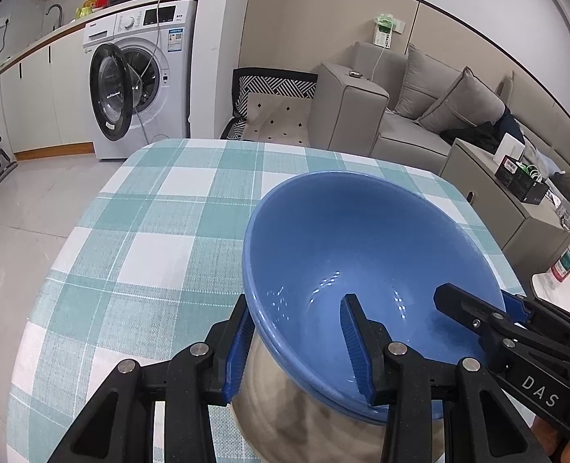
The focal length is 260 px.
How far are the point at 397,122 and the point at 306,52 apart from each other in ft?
2.464

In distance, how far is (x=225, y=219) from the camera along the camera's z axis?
12.11 inches

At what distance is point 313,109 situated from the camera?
1.460 meters

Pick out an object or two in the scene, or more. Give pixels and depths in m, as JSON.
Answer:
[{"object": "grey sofa", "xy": [432, 110], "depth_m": 1.109}, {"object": "washing machine", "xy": [138, 77], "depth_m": 0.826}, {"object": "checked tablecloth", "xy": [155, 243], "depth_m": 0.265}, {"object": "blue bowl", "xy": [361, 251], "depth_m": 0.200}]

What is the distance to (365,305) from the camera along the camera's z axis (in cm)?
17.8

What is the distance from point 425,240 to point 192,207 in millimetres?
274

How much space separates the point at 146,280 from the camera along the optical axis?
0.228m

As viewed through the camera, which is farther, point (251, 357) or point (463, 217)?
point (463, 217)

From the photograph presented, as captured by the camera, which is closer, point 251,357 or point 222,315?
point 251,357

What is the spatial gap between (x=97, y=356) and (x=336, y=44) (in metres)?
1.758

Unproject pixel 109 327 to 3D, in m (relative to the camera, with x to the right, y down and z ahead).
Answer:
(-0.165, 0.087, 0.183)

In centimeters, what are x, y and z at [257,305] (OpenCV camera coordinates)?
(-1.1, 2.8, 9.3)

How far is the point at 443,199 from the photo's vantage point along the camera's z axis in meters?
0.438

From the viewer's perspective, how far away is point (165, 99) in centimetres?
99.1

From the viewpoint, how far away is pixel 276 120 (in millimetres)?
1646

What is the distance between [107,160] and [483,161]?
1.795 metres

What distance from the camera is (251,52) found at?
4.314 feet

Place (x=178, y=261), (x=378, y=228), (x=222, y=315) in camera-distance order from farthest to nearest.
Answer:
(x=178, y=261) → (x=222, y=315) → (x=378, y=228)
